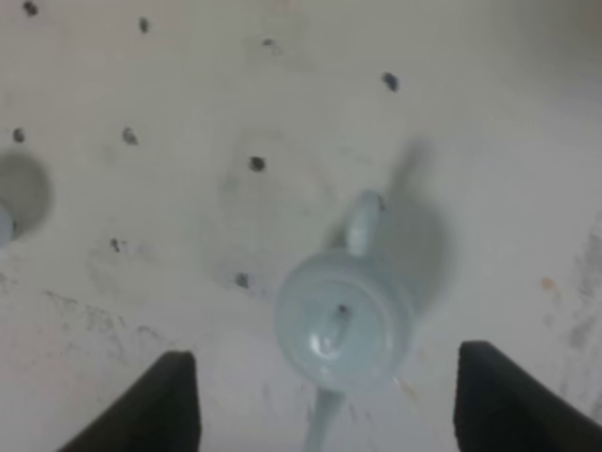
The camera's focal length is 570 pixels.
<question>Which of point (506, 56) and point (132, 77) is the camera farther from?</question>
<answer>point (132, 77)</answer>
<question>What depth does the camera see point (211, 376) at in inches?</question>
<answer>14.3</answer>
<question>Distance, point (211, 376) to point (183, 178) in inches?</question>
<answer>5.0</answer>
